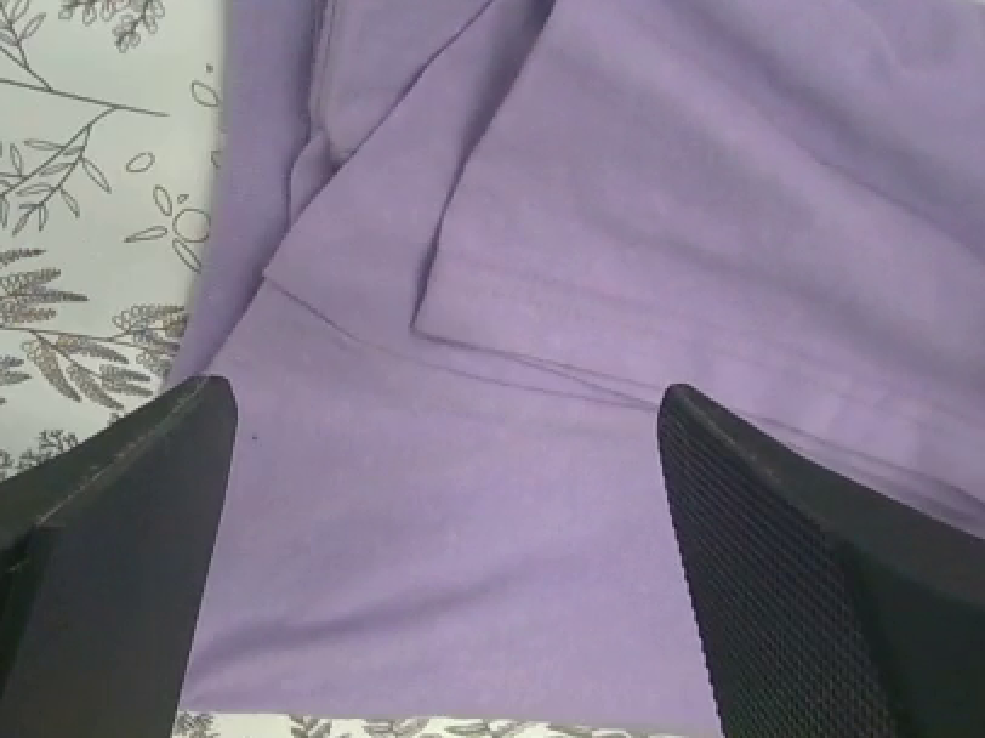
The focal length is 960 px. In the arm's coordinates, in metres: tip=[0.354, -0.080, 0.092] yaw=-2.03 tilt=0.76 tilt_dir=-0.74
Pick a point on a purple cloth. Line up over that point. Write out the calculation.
Purple cloth: pixel (576, 149)
Going straight down, the gripper lands at: (362, 322)
Offset right in the image ≈ 0.048 m
Offset up in the image ≈ 0.039 m
Image right, in the arm's axes = (cos(yaw), sin(yaw)) = (cos(-2.03), sin(-2.03)) = (-0.443, -0.896)
Image up, in the arm's axes = (-sin(yaw), cos(yaw)) = (0.896, -0.443)
Move = offset right × image right + offset up × image up = 0.048 × (-0.443, -0.896) + 0.039 × (0.896, -0.443) = (0.014, -0.060) m
New position = tip + move = (0.354, -0.080) + (0.014, -0.060) = (0.368, -0.140) m
Length of the move = √(0.014² + (-0.060)²) = 0.062 m
Already lined up (within 0.02 m)? 0.062 ≥ 0.02, so no
